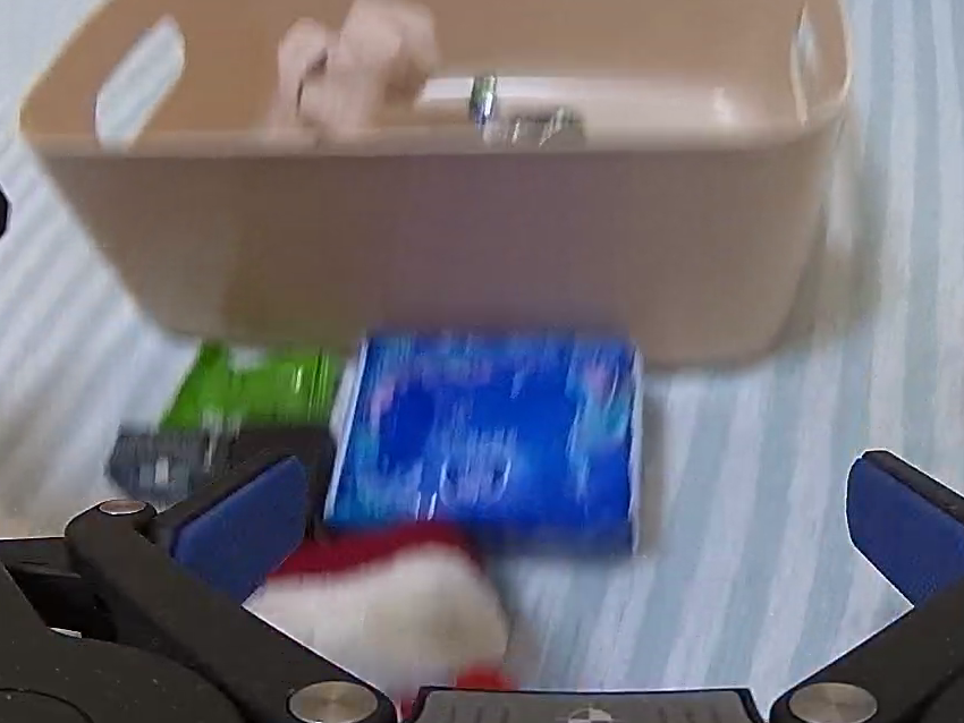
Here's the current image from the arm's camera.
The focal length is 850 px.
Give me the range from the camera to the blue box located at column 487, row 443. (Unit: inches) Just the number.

9.9

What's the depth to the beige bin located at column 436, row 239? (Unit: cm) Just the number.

25.6

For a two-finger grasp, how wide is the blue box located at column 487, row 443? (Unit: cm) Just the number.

9.6

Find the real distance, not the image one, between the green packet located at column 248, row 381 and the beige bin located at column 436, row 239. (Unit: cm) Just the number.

10.4

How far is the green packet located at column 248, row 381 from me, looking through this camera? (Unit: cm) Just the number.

29.7

